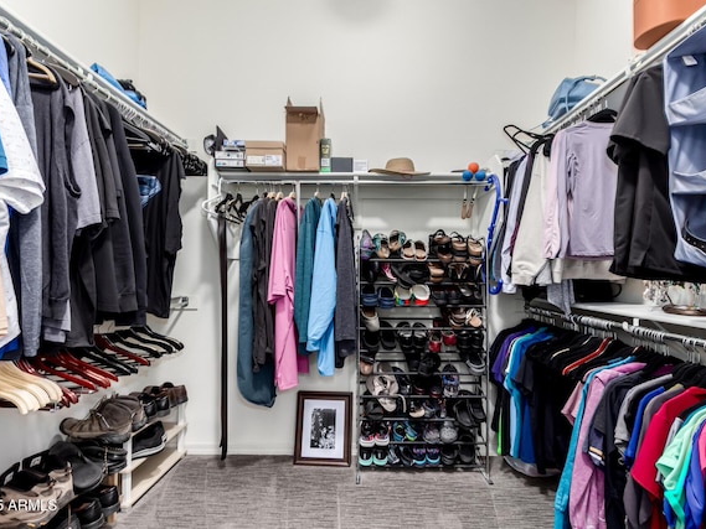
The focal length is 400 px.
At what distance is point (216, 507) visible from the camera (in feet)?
6.99

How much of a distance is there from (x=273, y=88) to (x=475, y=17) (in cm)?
151

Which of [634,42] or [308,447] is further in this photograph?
[308,447]

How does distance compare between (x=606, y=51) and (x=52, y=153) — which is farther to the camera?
(x=606, y=51)

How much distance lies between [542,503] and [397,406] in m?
0.92

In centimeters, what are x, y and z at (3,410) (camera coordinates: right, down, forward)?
(-149, 63, 177)

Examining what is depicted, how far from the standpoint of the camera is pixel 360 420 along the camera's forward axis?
2.48 metres

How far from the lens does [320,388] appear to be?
275 cm

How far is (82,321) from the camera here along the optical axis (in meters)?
1.44

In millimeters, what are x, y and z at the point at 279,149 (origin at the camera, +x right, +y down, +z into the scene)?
(-434, -689, 2409)

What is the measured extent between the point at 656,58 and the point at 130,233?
2193 mm

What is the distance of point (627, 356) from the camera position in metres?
1.65

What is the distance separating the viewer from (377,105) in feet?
9.21

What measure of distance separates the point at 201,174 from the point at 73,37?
95 cm

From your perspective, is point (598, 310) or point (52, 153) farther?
point (598, 310)

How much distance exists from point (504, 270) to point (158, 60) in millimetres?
2724

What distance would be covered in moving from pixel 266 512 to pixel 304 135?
2.12 m

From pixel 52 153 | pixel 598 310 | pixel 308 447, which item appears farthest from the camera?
pixel 308 447

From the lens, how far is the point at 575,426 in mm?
1593

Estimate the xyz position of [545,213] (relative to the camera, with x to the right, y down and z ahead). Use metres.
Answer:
(0.89, -0.24, 1.83)

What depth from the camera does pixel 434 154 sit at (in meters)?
2.79

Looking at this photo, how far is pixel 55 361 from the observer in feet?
5.74

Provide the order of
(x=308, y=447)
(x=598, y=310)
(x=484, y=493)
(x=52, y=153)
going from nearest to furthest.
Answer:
(x=52, y=153) → (x=598, y=310) → (x=484, y=493) → (x=308, y=447)
